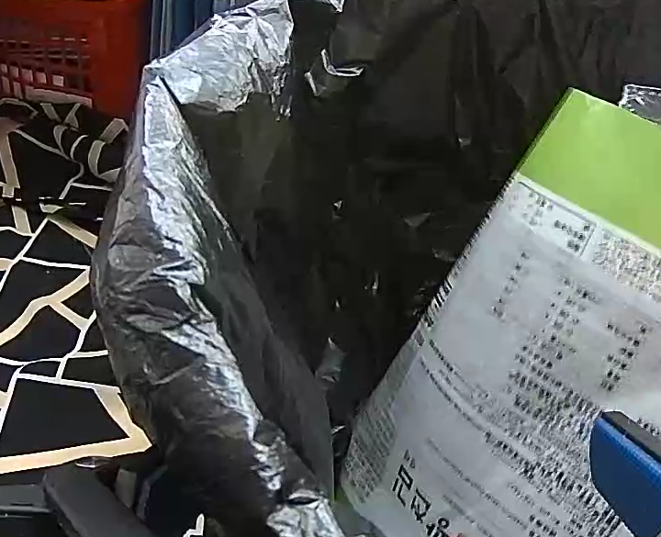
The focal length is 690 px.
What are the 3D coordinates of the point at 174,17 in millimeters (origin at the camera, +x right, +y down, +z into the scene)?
(-107, -165, 426)

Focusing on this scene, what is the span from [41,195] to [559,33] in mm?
362

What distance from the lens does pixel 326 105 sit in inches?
8.26

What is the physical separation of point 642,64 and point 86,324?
1.052ft

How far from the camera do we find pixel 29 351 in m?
0.362

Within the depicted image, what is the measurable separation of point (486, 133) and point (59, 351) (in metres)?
0.257

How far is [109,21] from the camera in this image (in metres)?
0.414

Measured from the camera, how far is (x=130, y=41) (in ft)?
1.440

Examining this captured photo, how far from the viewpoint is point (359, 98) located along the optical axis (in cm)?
22.5

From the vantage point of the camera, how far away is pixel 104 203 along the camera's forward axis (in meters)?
0.454

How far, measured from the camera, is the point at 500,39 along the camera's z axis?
0.254 m

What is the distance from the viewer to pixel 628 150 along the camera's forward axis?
0.179m

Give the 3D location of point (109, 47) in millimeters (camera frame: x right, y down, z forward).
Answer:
(-153, -148, 430)

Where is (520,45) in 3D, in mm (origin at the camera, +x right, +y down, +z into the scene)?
(75, -90, 258)

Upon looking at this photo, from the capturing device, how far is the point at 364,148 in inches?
9.59
